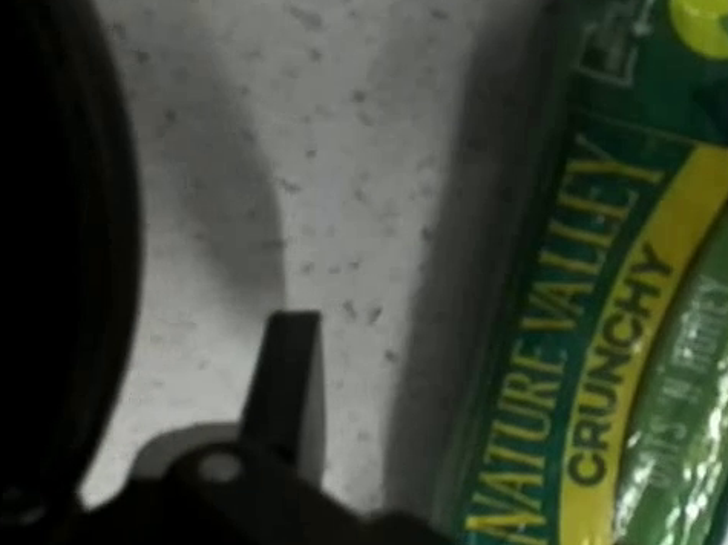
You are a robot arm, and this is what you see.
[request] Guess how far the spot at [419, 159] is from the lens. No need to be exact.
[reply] 17 centimeters
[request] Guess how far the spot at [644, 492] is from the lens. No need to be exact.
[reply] 16 centimeters
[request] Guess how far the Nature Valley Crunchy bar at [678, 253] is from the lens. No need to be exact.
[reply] 14 centimeters
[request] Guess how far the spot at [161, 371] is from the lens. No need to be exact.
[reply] 18 centimeters
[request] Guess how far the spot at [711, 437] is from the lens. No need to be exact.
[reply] 15 centimeters
